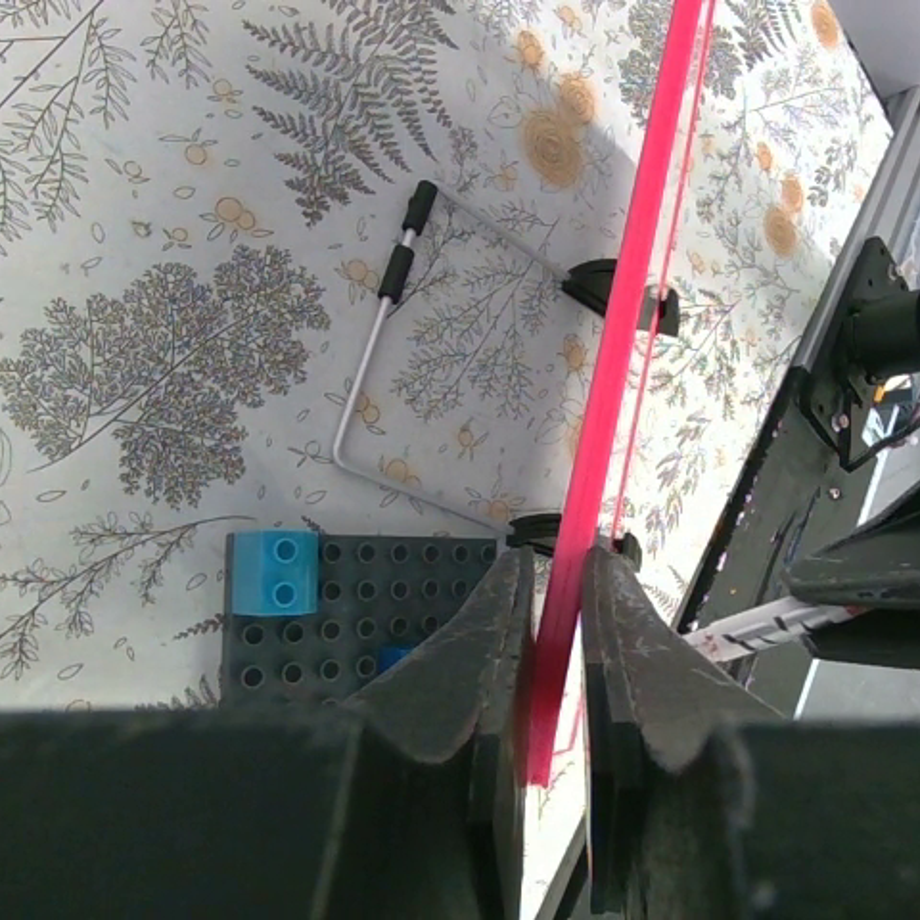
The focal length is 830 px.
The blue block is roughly 3.2 centimetres across.
